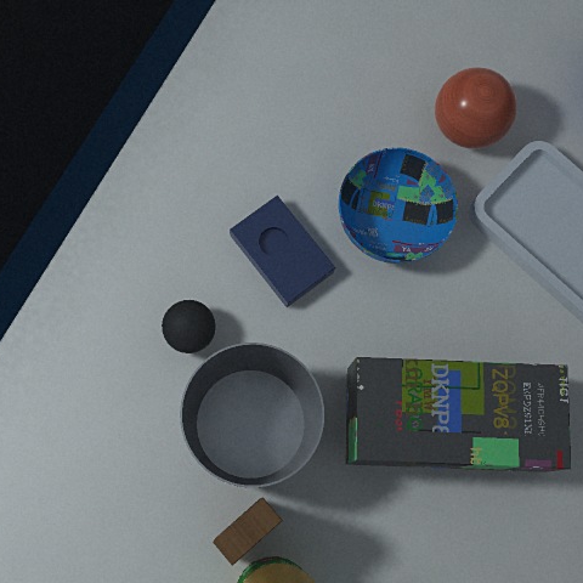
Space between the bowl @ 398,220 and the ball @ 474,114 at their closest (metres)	0.028
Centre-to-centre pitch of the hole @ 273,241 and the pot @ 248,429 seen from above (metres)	0.148
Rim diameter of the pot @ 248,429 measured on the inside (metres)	0.100
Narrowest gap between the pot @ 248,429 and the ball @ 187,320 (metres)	0.021
